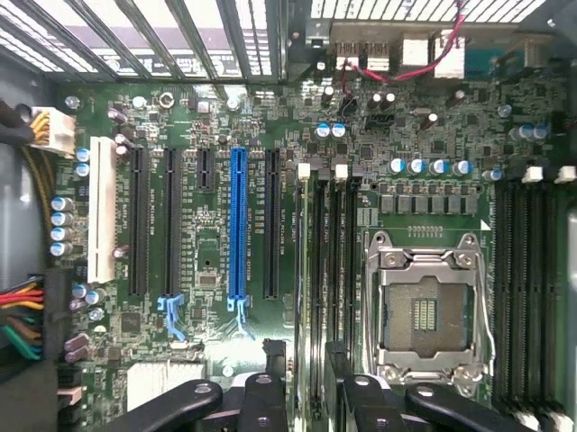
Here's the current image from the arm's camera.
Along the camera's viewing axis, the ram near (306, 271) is 219 mm out.
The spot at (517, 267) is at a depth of 219 mm.
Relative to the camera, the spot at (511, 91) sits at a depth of 223 mm.
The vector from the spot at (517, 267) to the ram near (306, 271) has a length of 132 mm.
